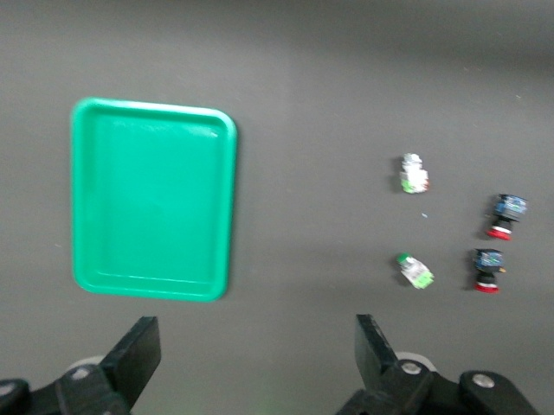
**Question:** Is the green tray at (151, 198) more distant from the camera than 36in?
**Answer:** no

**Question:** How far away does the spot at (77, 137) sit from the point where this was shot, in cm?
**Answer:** It's 54.2cm away.

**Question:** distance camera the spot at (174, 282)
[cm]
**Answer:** Its depth is about 61.3cm.

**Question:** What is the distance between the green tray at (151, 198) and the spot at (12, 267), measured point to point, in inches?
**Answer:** Estimated: 11.4in.

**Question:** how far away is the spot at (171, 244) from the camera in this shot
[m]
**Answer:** The spot at (171, 244) sits about 0.602m away.

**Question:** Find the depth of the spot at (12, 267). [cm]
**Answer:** I'd estimate 60.5cm.

